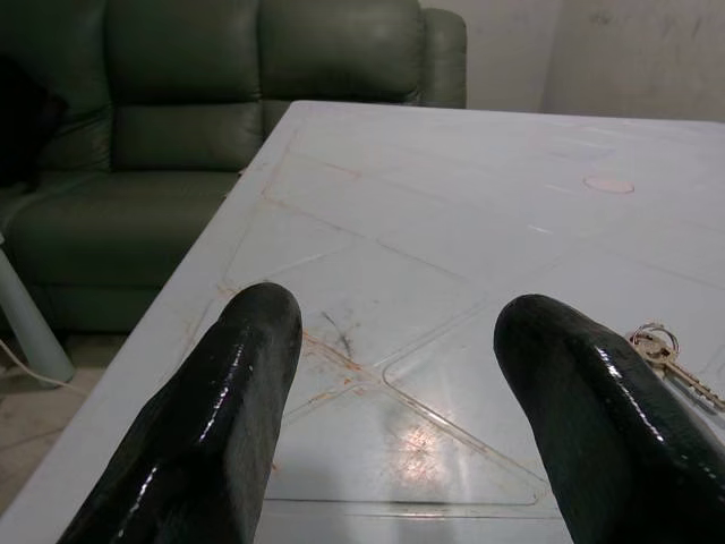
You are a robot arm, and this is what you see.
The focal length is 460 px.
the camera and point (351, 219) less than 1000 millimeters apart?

Yes.

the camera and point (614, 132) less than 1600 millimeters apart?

Yes.

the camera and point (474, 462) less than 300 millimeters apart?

Yes.

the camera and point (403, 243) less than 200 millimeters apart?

No.

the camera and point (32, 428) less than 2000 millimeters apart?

Yes.

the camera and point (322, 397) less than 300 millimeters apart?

Yes.

